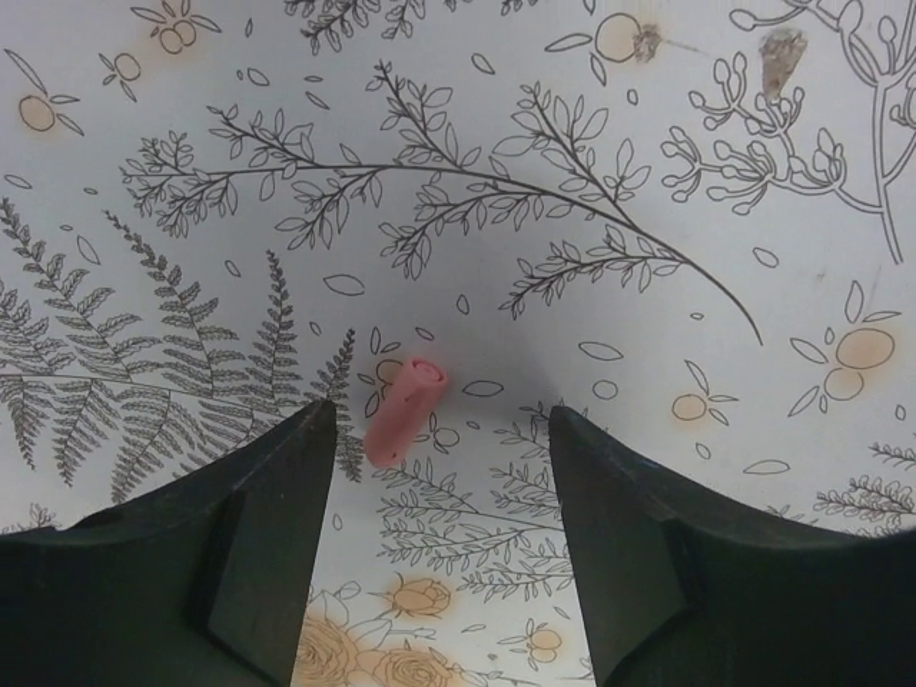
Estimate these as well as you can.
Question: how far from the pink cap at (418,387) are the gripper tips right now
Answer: 1.0 centimeters.

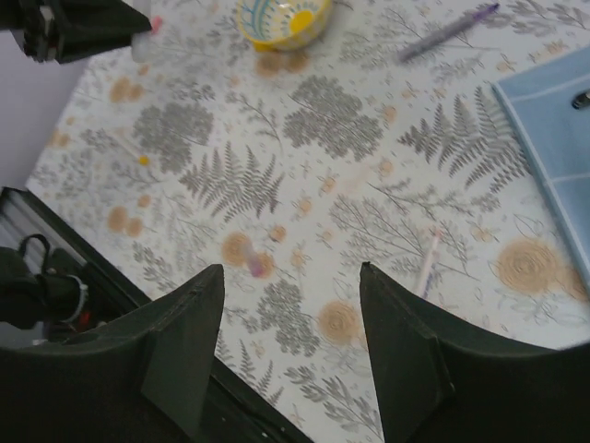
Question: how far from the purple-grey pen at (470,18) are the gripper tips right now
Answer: 34.8 centimeters.

